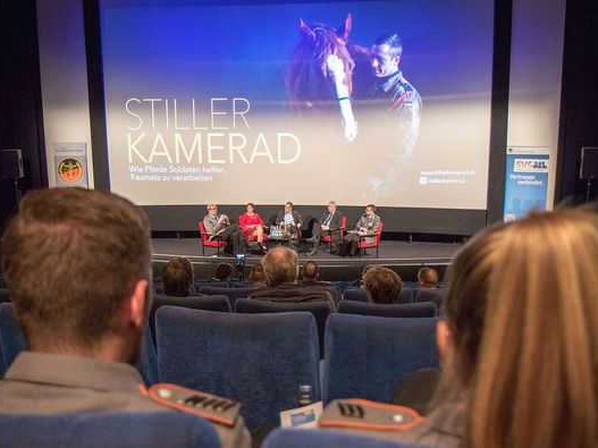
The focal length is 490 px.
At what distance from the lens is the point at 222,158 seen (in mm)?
10890

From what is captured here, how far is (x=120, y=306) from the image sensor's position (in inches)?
41.9

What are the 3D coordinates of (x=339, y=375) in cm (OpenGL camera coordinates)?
(19, -71, -228)

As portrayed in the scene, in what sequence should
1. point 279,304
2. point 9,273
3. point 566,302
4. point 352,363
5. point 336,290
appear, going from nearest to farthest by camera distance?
1. point 566,302
2. point 9,273
3. point 352,363
4. point 279,304
5. point 336,290

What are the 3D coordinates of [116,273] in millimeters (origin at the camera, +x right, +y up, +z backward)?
(-388, -106, -1055)

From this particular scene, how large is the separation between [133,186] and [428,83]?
6.76 m

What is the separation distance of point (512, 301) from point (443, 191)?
33.1 ft

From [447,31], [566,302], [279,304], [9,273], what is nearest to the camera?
[566,302]

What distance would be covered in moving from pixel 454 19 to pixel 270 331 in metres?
9.53

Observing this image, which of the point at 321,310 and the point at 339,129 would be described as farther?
the point at 339,129

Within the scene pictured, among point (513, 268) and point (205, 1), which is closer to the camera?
point (513, 268)

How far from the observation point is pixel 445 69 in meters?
10.1

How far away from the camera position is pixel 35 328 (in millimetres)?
1045

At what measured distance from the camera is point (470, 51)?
32.6 ft

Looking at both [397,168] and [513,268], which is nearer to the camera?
[513,268]

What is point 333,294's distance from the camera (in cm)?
429

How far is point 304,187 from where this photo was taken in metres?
10.9

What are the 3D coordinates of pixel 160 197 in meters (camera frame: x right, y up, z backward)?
(-3.09, 0.58, -11.06)

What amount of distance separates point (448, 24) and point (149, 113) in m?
6.55

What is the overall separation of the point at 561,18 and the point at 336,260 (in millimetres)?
6264

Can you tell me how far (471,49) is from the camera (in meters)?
9.91

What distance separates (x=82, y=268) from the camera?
3.35ft

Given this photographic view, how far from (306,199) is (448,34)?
14.7ft
